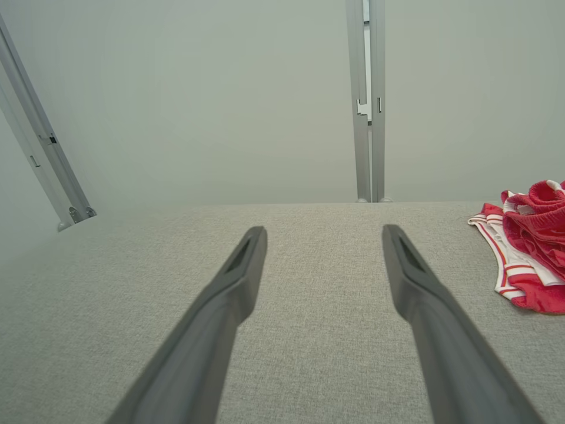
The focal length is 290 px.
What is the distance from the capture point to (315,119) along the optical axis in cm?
74.0

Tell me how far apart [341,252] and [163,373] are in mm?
313

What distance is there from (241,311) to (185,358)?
2.3 centimetres

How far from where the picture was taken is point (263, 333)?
27.3 centimetres

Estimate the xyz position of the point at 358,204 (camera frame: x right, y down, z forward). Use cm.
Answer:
(13.1, -1.3, 49.0)

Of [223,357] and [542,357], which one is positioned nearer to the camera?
[223,357]

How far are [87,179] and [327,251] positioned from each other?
103.3 cm

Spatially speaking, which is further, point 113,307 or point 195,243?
point 195,243

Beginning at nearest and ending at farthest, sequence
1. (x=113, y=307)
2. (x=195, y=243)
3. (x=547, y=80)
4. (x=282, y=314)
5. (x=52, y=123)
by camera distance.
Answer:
(x=282, y=314) < (x=113, y=307) < (x=195, y=243) < (x=547, y=80) < (x=52, y=123)

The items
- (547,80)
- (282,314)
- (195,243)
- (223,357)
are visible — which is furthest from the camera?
(547,80)

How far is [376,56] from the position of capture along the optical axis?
0.63 metres

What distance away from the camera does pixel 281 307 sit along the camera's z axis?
296mm

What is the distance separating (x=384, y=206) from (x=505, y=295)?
244 millimetres

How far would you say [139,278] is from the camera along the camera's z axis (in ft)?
1.28

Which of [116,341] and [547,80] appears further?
[547,80]

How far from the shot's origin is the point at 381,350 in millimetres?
234

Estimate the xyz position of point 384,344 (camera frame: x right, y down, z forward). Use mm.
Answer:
(86, 112, 238)

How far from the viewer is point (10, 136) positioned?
0.86m

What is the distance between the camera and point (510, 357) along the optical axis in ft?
0.67

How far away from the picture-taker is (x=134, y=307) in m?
0.34

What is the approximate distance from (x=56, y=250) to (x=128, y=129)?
1.687ft

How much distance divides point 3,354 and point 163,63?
71.6 centimetres

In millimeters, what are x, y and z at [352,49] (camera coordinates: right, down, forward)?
(160, -368, 639)
